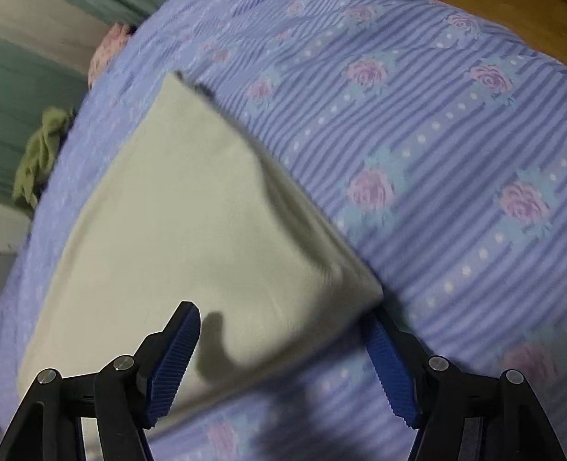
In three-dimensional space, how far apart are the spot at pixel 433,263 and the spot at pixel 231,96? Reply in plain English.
Close to 15.7 cm.
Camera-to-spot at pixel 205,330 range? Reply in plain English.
The camera is 11.4 cm from the spot at pixel 205,330.
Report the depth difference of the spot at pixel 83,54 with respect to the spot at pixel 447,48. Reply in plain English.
122.1 cm more distance.
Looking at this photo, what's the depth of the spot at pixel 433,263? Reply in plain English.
I'd say 8.3 cm.
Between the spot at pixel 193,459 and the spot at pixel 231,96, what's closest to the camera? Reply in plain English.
The closer one is the spot at pixel 193,459.
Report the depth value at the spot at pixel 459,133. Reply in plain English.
It's roughly 9.1 cm from the lens.
